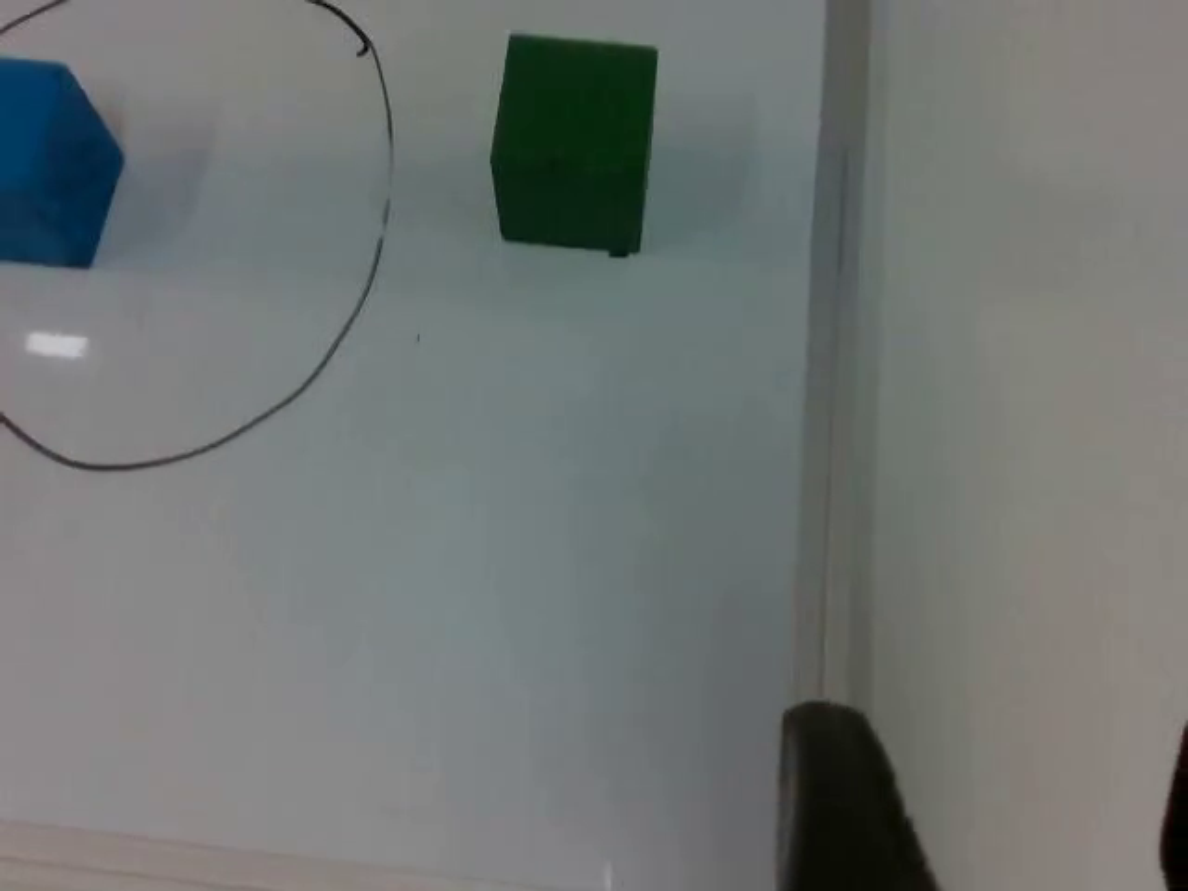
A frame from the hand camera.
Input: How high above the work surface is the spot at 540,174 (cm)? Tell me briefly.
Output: Relative to the work surface, the height of the spot at 540,174 is 4.4 centimetres.
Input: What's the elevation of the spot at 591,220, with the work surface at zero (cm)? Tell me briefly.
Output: The spot at 591,220 is 1.9 centimetres above the work surface.
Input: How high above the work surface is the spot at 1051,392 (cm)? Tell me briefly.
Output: The spot at 1051,392 is 0.0 centimetres above the work surface.
